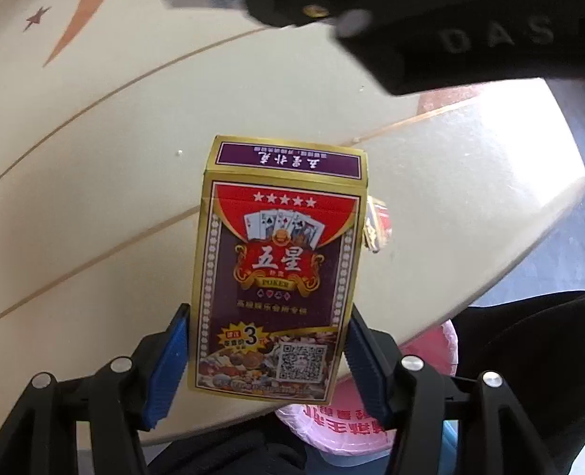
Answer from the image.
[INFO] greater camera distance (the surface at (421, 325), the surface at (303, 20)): surface at (421, 325)
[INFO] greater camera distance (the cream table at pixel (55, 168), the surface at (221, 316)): cream table at pixel (55, 168)
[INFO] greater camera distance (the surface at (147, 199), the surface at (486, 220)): surface at (486, 220)
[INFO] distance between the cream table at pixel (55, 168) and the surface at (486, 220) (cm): 31
